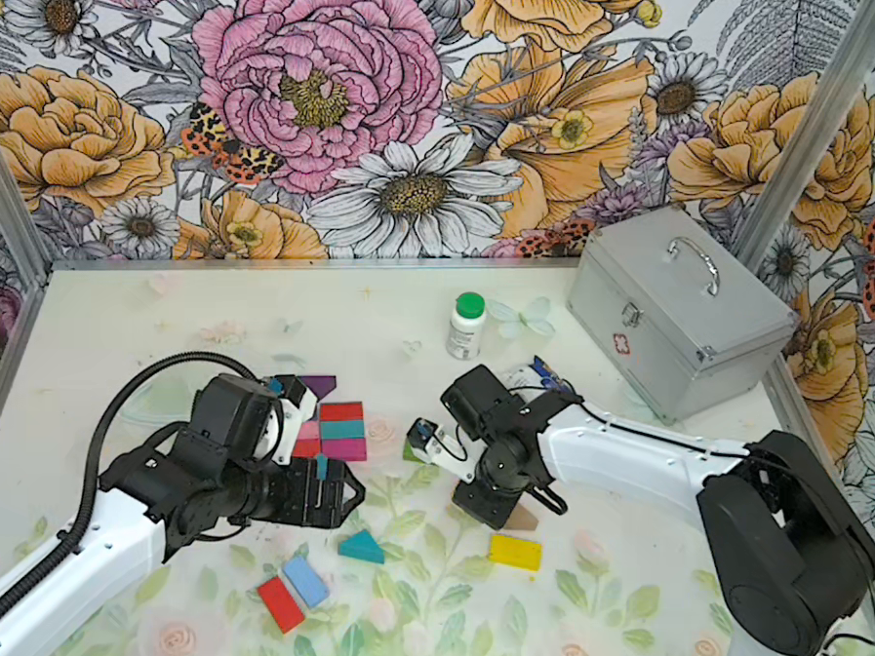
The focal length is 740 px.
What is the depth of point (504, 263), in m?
1.292
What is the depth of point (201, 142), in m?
1.096
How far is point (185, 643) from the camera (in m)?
0.852
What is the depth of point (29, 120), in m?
1.061
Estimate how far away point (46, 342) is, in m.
1.151
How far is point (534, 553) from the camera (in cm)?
91.3
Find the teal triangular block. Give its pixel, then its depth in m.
(362, 545), 0.911 m
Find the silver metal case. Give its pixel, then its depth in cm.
(645, 290), 99.5 cm
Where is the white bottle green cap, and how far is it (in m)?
(462, 337), 1.078 m
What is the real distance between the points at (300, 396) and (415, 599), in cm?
30.8
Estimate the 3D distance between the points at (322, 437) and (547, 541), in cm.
32.2
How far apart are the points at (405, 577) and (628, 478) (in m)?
0.388
